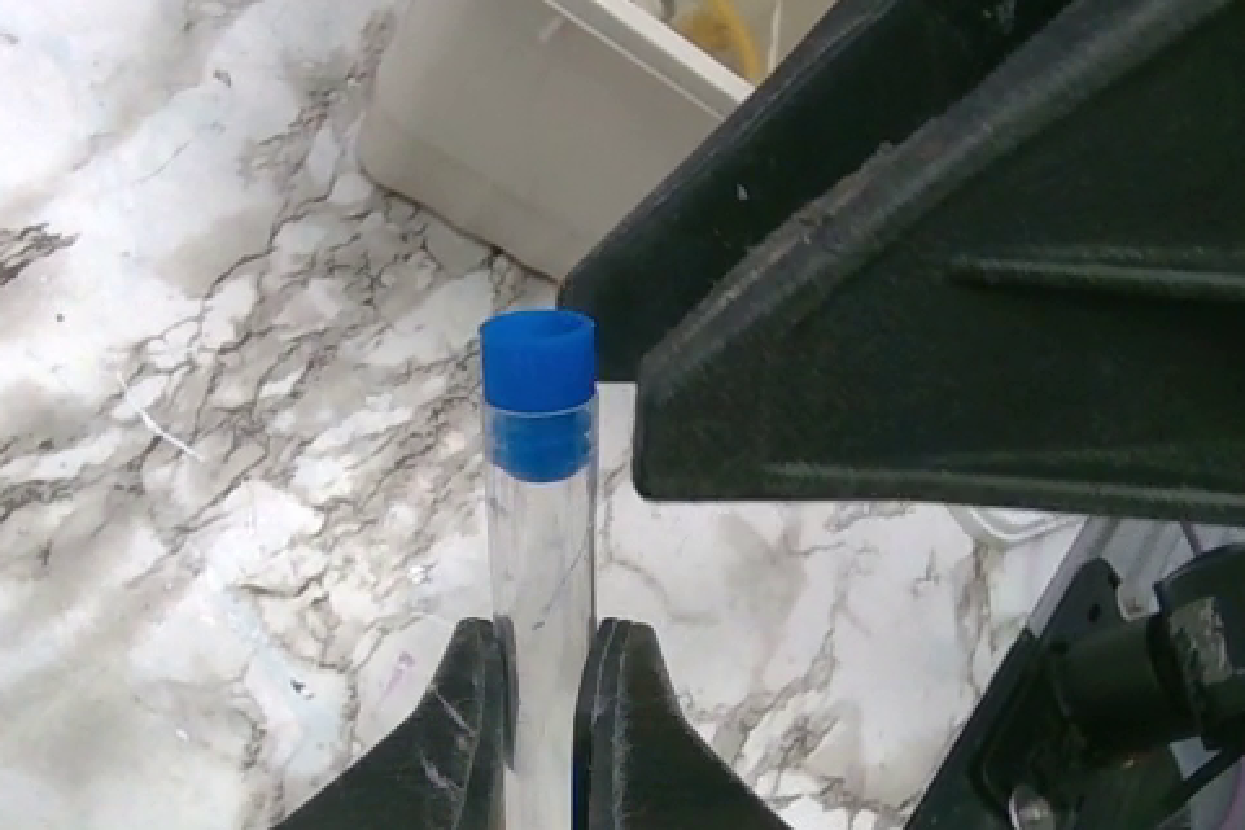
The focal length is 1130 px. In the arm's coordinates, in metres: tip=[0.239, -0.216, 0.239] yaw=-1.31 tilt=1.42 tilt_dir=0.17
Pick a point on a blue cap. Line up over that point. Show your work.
Blue cap: pixel (538, 343)
Where the gripper would land: (565, 647)
Error right in the picture ≈ -0.025 m
Error up in the picture ≈ 0.014 m
Picture right, in the arm's axes = (cos(yaw), sin(yaw)) = (cos(-1.31), sin(-1.31)) = (0.258, -0.966)
Picture up, in the arm's axes = (-sin(yaw), cos(yaw)) = (0.966, 0.258)
Move = error right × picture right + error up × picture up = -0.025 × (0.258, -0.966) + 0.014 × (0.966, 0.258) = (0.007, 0.028) m
New position = tip + move = (0.239, -0.216) + (0.007, 0.028) = (0.246, -0.188) m
Length of the move = √(0.007² + 0.028²) = 0.029 m
Lined up before moving (within 0.02 m)? 0.029 ≥ 0.02, so no
